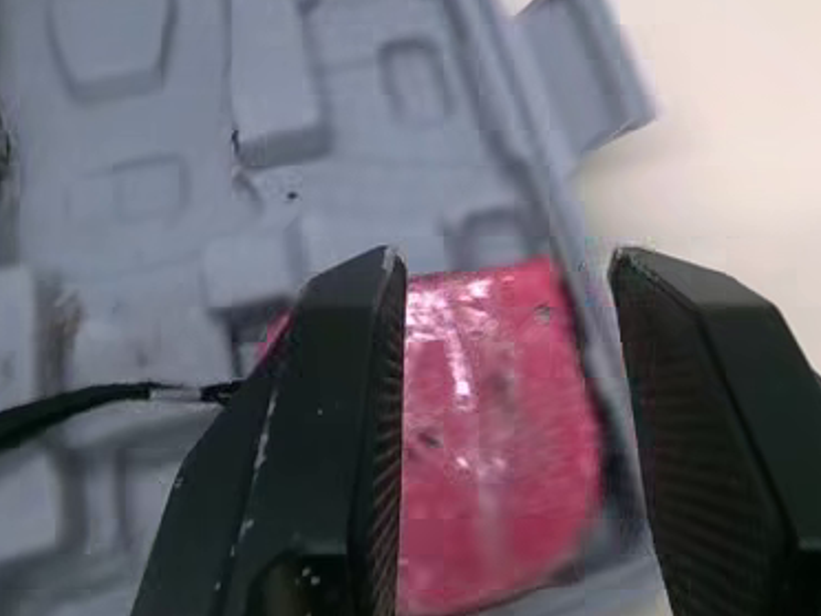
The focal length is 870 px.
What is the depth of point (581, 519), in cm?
14.1
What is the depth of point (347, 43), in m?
0.20
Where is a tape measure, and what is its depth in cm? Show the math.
Pixel: (488, 422)
Edge pixels: (498, 604), (507, 266)
Size in the image = √((507 - 498)² + (604 - 266)²) = 338 px
Physical size ≈ 5.8 cm
Depth = focal length · physical size / size in the image = 870 · 5.8 / 338 = 14.9 cm
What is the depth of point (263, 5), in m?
0.20
